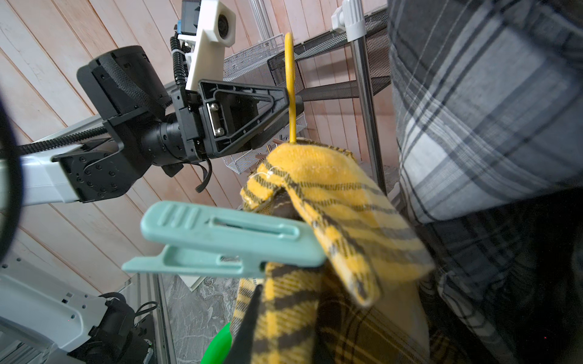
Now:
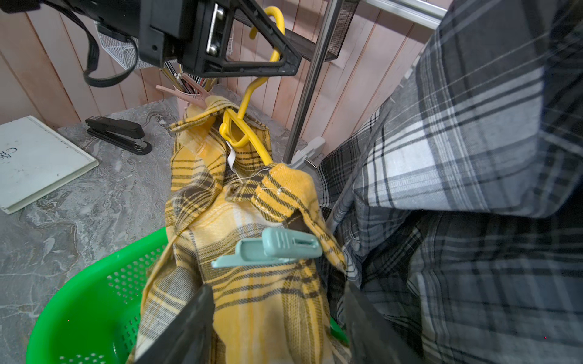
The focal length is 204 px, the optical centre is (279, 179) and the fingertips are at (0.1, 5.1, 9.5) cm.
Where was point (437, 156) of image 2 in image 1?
[444, 144]
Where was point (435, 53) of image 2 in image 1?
[394, 53]
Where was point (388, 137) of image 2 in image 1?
[402, 146]
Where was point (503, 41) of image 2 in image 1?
[428, 14]
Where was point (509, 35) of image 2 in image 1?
[428, 8]
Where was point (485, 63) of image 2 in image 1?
[426, 40]
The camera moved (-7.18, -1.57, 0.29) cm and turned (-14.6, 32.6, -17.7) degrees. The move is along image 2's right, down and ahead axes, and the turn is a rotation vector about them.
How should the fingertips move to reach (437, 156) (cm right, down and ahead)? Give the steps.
Same point in image 1: (444, 144)
Lens distortion: small
Without the rotation = (444, 144) rotated by (14.6, -32.6, 17.7) degrees = (315, 129)
Disparity in x = 315 - 437 = -122 px
Pixels from centre = 315 - 279 = 36 px
Depth = (focal length * move right - pixels from centre * move ahead) / disparity = (204 * (-7.18) - 36 * 0.29) / (-122) = (-1464.72 - 10.44) / (-122) = -1475.16 / (-122) = 12.1 cm
Right of the camera = (x - centre x) * depth / focal length = (437 - 279) * 12.1 / 204 = 9.4 cm
Down from the camera = (y - centre y) * depth / focal length = (156 - 179) * 12.1 / 204 = -1.4 cm
From the fingertips = (right, down, depth) - fingertips = (9.4, -1.4, 12.1) - (0.1, 5.1, 9.5) = (9.3, -6.5, 2.6) cm
Is that point where the fingertips would close? no
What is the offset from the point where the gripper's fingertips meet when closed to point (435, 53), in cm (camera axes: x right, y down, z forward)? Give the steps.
Same point in image 1: (394, 53)
Lens distortion: small
Without the rotation = (394, 53) rotated by (14.6, -32.6, 17.7) degrees = (315, 28)
Disparity in x = 315 - 435 = -120 px
Pixels from centre = 315 - 279 = 36 px
Depth = (focal length * move right - pixels from centre * move ahead) / disparity = (204 * (-7.18) - 36 * 0.29) / (-120) = (-1464.72 - 10.44) / (-120) = -1475.16 / (-120) = 12.3 cm
Right of the camera ~ 9.5 cm
Down from the camera ~ -7.2 cm
From the fingertips = (right, down, depth) - fingertips = (9.5, -7.2, 12.3) - (0.1, 5.1, 9.5) = (9.4, -12.3, 2.8) cm
Is that point where the fingertips would close? no
